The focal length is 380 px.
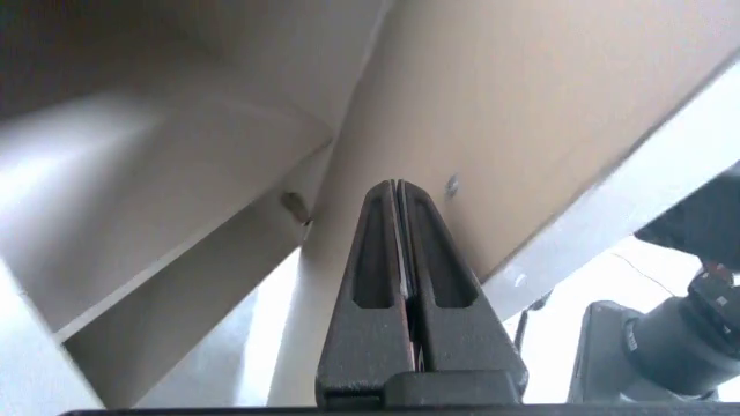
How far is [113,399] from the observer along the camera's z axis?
1.482ft

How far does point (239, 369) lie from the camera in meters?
0.642

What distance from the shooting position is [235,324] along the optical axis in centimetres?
67.5

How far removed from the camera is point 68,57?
400 millimetres

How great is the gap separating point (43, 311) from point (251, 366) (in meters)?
0.449

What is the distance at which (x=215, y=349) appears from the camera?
2.101 feet

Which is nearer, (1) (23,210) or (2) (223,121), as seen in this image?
(1) (23,210)

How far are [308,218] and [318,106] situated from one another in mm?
192

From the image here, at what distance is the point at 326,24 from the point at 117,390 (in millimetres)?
499

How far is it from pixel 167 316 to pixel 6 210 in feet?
0.948

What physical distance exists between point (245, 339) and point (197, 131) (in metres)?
0.415

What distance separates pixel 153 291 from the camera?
53.9 cm

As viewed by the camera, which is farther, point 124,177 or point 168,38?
point 168,38

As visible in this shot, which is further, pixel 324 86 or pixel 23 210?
pixel 324 86

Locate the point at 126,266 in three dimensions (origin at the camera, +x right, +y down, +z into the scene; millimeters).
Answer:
(-189, 42, 291)

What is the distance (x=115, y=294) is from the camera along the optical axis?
0.917 ft

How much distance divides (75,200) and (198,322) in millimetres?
290

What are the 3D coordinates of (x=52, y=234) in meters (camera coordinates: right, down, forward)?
(-0.241, 0.017, 0.283)

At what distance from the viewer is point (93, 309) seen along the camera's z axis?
0.267 metres

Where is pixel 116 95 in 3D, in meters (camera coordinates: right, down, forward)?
(-0.265, -0.122, 0.390)

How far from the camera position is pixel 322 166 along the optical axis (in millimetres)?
526
